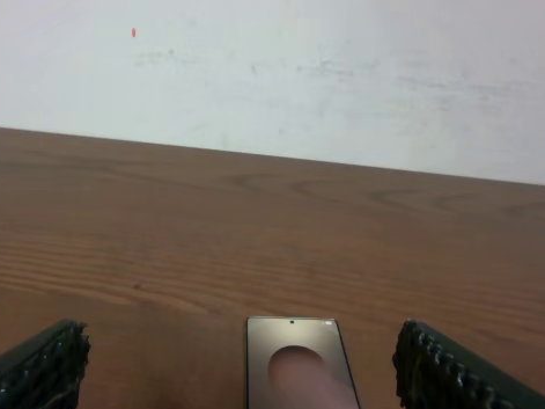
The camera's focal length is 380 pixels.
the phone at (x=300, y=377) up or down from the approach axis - Down
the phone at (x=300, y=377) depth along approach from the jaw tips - 12.1 centimeters
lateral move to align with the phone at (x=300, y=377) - Right: 4.1 centimeters
